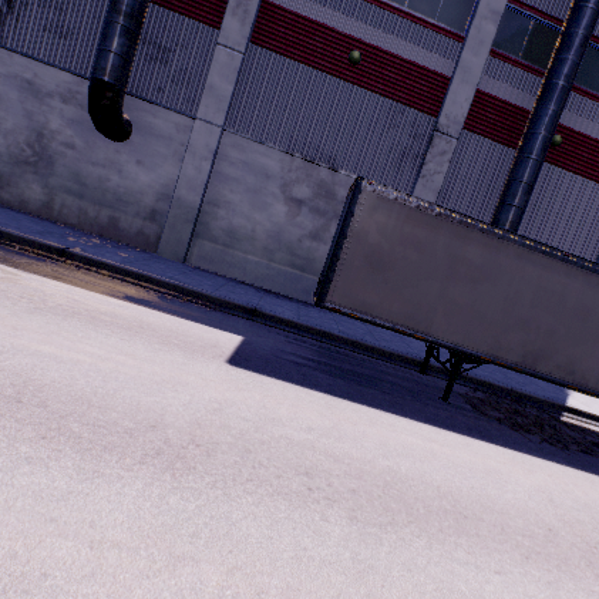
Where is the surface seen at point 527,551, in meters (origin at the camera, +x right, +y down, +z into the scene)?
(2.53, 2.80, 4.72)

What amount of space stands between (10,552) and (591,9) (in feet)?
63.0

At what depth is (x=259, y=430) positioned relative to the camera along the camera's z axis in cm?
582

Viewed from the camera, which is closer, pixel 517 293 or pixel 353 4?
pixel 517 293

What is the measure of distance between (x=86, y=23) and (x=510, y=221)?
15.5 metres

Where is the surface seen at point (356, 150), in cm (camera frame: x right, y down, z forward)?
(215, -539, 1650)

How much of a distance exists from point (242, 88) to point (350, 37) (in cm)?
417

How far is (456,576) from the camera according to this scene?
13.0 ft

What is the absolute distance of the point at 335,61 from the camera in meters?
16.1

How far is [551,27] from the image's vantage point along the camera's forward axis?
16.0m

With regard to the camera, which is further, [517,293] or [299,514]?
[517,293]

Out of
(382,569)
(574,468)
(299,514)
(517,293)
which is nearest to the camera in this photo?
(382,569)

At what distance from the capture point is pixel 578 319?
31.4ft

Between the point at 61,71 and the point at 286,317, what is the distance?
11.5 meters

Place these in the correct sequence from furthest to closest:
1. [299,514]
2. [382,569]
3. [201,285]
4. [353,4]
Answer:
[353,4] > [201,285] > [299,514] > [382,569]

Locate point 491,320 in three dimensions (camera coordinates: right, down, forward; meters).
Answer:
(4.28, 0.48, 9.64)

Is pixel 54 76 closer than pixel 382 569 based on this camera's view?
No

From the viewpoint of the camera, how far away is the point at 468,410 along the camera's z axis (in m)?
9.93

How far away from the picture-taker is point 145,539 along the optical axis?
3.46 m

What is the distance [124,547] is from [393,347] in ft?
35.5

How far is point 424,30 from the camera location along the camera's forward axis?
628 inches

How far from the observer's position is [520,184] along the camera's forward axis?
583 inches

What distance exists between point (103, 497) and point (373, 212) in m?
7.30
